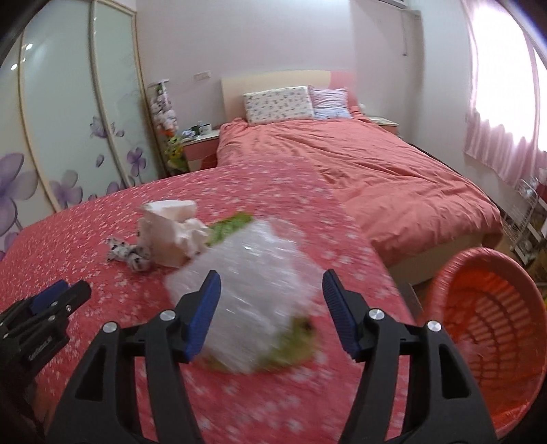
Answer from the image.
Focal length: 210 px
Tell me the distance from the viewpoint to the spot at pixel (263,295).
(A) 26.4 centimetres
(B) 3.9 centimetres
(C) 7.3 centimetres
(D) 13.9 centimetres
(D) 13.9 centimetres

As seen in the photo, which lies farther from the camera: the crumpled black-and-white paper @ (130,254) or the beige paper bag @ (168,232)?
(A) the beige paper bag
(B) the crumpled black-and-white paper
(B) the crumpled black-and-white paper

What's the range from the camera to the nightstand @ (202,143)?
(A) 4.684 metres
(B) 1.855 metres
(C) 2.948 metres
(B) 1.855 metres

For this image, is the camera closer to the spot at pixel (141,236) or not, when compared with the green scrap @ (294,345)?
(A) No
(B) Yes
(A) No

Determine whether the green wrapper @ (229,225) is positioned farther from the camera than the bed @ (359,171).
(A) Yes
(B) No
(B) No

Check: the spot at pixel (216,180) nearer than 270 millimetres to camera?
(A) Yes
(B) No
(B) No

